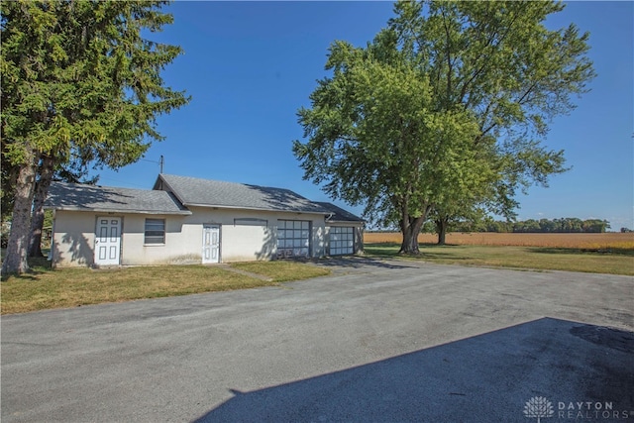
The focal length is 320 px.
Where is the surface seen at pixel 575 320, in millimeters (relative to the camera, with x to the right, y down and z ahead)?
(5373, 2269, 6742)

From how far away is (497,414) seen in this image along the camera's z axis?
10.4ft

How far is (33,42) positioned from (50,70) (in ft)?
2.93

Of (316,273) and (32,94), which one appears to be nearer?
(32,94)

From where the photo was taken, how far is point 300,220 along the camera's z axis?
814 inches

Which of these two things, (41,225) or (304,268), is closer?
(304,268)

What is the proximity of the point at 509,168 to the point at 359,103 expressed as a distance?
1098cm

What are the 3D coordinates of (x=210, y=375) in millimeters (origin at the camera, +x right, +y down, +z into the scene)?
(-1282, 1980, 3898)

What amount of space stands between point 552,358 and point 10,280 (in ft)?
44.6

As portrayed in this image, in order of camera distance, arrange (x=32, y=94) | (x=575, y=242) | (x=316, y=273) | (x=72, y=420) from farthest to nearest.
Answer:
(x=575, y=242) > (x=316, y=273) > (x=32, y=94) > (x=72, y=420)

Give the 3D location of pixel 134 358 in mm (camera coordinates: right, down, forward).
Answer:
(-2496, 2002, 4422)

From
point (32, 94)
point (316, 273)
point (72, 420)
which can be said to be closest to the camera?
point (72, 420)

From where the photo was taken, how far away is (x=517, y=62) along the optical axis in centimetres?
1891

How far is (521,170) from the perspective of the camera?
2195 centimetres

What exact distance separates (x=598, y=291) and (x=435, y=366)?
372 inches

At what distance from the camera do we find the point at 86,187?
15.9 meters

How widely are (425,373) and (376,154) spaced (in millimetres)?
13911

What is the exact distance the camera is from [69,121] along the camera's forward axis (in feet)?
32.7

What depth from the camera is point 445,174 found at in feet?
49.5

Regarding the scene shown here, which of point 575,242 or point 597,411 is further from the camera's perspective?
point 575,242

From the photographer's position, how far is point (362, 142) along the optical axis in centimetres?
1850

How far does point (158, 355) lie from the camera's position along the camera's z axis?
4551 millimetres

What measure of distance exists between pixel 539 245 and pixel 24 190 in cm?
4831
